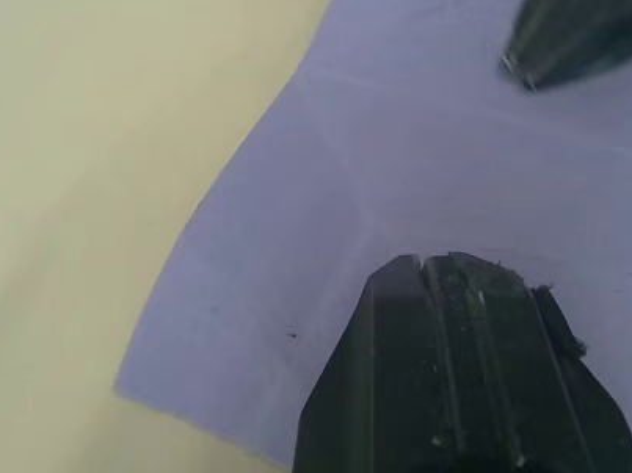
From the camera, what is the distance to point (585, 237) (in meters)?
0.093

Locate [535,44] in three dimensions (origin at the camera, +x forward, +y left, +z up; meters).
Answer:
(0.098, -0.036, 0.032)

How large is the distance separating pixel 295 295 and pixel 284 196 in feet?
0.057

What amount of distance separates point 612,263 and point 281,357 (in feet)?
0.171

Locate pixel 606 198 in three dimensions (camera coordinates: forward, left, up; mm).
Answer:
(94, -47, 6)

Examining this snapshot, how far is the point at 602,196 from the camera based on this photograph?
0.311ft

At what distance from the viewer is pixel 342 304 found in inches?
3.58

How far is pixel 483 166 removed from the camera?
100 mm

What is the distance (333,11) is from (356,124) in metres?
0.028

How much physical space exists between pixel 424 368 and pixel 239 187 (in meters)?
0.053

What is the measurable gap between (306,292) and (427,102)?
4.0cm

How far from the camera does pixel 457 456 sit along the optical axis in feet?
0.179

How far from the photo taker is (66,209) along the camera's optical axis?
11.0 cm

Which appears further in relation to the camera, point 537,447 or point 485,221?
point 485,221

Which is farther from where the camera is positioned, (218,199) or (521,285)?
(218,199)

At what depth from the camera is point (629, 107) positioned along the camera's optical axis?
0.099 meters

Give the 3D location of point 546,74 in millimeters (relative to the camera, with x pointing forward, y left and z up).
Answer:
(98, -38, 27)

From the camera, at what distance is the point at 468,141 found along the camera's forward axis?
10.2 centimetres

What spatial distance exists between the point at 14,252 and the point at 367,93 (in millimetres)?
65

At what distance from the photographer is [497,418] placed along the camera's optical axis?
0.057m
